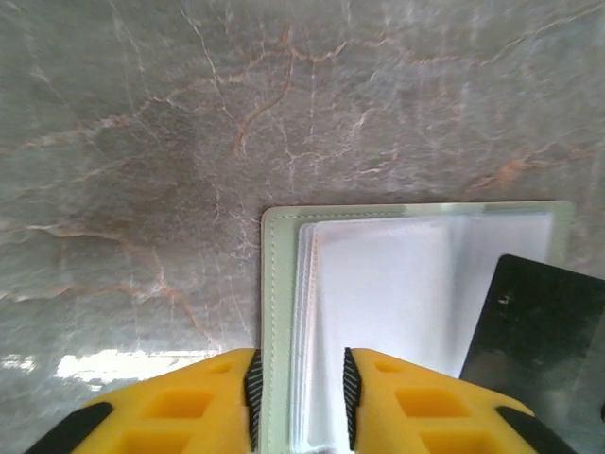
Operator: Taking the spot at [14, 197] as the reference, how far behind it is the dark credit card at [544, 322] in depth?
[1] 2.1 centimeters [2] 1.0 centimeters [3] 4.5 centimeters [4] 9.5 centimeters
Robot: [1] 2.1 centimeters
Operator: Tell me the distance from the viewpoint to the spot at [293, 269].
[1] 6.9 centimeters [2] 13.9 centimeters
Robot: [2] 13.9 centimeters
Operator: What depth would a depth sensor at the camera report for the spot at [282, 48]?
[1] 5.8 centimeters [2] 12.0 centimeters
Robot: [2] 12.0 centimeters
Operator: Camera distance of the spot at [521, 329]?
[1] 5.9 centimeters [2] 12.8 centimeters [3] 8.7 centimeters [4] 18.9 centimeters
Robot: [2] 12.8 centimeters
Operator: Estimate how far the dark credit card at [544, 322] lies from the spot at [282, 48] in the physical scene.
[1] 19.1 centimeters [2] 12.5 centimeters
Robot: [2] 12.5 centimeters
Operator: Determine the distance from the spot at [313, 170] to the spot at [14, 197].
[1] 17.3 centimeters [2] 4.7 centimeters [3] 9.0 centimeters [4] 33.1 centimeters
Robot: [3] 9.0 centimeters
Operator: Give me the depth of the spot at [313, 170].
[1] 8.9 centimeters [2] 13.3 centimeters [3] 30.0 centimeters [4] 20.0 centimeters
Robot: [2] 13.3 centimeters
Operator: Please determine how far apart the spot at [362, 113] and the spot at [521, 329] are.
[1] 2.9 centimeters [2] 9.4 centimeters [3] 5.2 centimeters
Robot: [2] 9.4 centimeters
